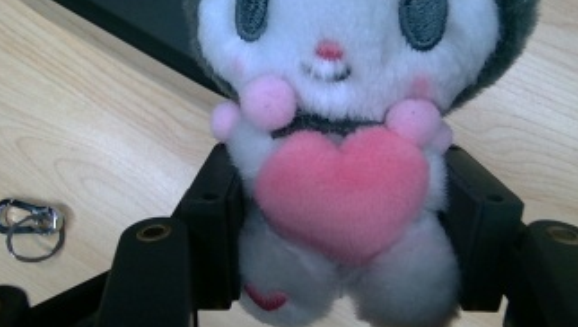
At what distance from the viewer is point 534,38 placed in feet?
0.71

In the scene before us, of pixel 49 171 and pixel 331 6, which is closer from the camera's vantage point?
pixel 331 6

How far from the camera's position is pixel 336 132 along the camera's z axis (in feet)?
0.26

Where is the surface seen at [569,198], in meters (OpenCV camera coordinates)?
(0.161, 0.020, 0.217)

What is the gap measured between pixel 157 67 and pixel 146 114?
0.03 metres

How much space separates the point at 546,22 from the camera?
0.21m

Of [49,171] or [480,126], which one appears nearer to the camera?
[480,126]

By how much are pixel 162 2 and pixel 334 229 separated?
21.7cm

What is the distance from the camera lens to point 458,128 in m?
0.22

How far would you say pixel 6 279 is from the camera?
262mm

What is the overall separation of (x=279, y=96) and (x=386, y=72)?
0.02 m

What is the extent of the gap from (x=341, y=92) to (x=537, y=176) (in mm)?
196

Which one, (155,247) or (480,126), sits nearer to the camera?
(155,247)

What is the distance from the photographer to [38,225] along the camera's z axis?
0.25 metres

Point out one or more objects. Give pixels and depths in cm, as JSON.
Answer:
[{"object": "small plush toy", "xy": [340, 117], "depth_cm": 7.9}]

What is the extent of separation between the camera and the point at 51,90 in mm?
253

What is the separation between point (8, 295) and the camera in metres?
0.06

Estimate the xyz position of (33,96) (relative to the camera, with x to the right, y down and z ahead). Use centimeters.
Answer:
(-16.5, -4.4, 25.5)
